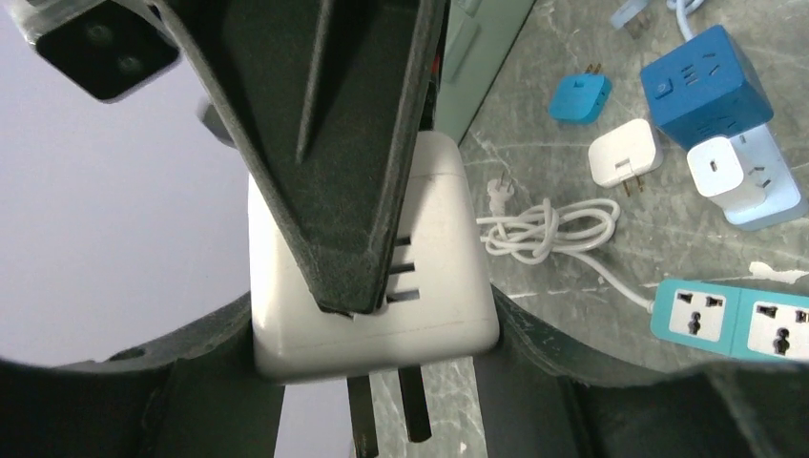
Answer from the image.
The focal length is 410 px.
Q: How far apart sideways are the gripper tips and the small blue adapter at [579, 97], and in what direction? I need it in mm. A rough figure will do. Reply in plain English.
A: Just about 206 mm to the right.
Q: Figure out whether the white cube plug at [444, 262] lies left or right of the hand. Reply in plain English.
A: I'm going with right.
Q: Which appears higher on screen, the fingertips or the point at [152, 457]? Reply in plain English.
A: The fingertips are higher in the frame.
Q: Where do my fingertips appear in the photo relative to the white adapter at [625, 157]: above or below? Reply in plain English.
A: The fingertips appear below the white adapter at [625, 157] in the photo.
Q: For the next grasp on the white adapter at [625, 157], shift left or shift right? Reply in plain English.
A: My answer: right.
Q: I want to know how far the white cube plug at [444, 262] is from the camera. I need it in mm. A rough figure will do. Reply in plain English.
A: About 99 mm from the camera.
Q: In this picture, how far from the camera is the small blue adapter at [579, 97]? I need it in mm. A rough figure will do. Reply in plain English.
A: The depth is 473 mm.
